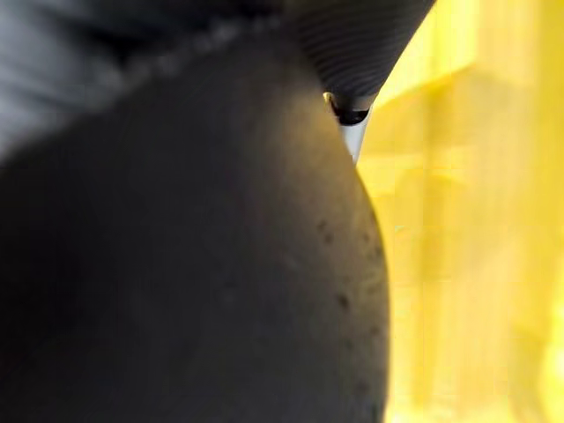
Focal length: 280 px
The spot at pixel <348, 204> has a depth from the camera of 70 mm.
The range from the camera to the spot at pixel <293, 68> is 64 mm.
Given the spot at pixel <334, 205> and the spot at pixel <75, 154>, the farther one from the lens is the spot at pixel <334, 205>.
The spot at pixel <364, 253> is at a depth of 71 mm.
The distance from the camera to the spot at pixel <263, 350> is 45 mm.
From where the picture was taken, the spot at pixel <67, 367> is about 30 mm away.
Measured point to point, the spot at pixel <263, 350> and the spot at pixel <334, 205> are 37 mm apart.
